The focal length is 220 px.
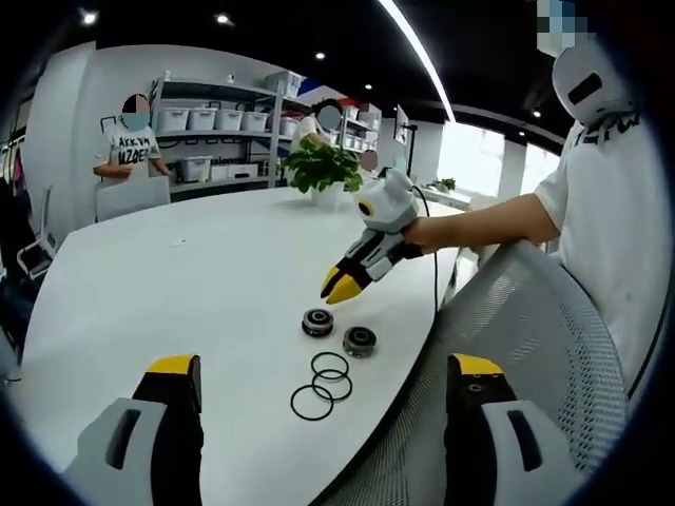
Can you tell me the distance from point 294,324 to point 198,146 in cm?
277.2

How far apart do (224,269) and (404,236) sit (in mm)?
338

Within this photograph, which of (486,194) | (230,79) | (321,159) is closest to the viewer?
(321,159)

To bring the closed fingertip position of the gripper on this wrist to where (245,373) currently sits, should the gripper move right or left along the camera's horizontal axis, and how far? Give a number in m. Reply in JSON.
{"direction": "left", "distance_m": 0.102}

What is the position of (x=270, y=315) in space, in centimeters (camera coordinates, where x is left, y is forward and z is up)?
(9.1, 30.9, -8.6)

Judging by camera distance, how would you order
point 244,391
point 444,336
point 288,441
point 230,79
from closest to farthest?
point 288,441
point 244,391
point 444,336
point 230,79

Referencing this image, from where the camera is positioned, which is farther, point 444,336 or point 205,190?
point 205,190

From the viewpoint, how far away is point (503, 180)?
13.218 feet

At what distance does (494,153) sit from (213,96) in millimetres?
5771

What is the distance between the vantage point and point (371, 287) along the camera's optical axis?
41.4 cm

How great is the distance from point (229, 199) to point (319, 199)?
1.487 feet

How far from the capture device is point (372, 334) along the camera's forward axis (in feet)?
0.89

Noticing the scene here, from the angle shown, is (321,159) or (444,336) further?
(321,159)

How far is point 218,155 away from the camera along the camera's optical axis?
236.9 centimetres

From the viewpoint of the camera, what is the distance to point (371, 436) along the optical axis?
0.546ft

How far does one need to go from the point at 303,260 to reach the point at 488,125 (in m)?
5.92

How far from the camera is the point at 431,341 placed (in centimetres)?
30.9

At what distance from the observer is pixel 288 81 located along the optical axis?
2.19m

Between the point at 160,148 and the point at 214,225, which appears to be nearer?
the point at 214,225

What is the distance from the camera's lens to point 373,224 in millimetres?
313

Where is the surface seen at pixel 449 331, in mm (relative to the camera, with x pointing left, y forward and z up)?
(-174, 288, -112)

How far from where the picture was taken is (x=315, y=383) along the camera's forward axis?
21.7 cm

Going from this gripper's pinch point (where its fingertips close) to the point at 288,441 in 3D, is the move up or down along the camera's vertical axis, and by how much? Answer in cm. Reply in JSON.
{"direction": "down", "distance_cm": 11.0}

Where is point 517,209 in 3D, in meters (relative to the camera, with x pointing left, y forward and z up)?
(-0.284, 0.253, 0.073)

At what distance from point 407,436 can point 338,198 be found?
0.93 metres

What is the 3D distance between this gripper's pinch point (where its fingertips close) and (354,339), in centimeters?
15.3

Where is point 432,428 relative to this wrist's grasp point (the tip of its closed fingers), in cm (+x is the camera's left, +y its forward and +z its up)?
(-9.3, 3.7, -10.8)
